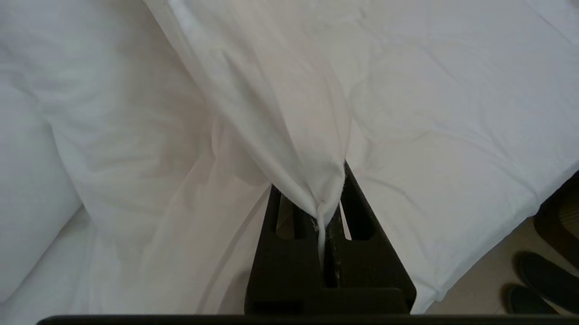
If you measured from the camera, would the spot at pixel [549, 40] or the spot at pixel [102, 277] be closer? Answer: the spot at pixel [102, 277]
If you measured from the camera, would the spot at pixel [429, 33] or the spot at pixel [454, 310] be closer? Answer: the spot at pixel [429, 33]
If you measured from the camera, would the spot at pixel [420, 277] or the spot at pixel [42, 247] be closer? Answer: the spot at pixel [42, 247]
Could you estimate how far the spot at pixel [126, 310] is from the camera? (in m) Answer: ~0.278 m
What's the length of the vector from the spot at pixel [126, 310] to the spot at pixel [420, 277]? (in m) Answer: ~0.311 m
